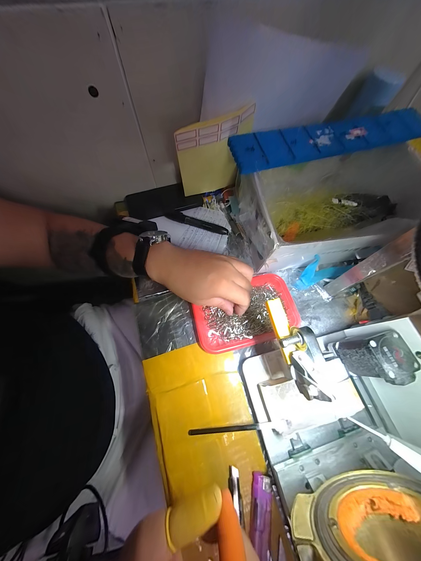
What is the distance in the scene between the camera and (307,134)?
0.292m

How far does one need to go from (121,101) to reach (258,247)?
306mm

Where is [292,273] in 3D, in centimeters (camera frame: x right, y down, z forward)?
(16.1, -1.4, 34.9)

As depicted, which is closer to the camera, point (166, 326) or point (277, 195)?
point (166, 326)

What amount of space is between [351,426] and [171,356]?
0.258m

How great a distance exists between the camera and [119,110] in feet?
0.948

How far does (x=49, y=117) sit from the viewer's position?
282 mm

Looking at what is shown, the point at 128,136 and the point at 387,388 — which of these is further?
the point at 128,136

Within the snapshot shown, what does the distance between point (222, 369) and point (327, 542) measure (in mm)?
171

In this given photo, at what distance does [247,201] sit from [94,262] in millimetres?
270

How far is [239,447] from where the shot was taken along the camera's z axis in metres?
0.235

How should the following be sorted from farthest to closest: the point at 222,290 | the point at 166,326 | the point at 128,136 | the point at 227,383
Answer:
the point at 128,136, the point at 166,326, the point at 227,383, the point at 222,290

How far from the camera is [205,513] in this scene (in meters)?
0.139

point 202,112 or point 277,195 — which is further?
point 277,195

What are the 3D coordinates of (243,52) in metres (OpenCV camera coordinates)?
(0.039, -0.271, 0.212)

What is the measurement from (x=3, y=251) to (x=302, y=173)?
0.532m

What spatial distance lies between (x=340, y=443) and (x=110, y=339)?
1.408 ft

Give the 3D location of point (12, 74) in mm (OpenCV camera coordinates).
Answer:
(-253, -264, 228)

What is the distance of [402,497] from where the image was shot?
0.128m

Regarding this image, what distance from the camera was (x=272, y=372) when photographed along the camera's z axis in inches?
9.81

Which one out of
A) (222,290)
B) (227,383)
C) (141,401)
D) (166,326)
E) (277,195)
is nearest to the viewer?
(222,290)

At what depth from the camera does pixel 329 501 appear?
138 millimetres

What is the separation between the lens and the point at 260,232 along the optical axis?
0.267 metres
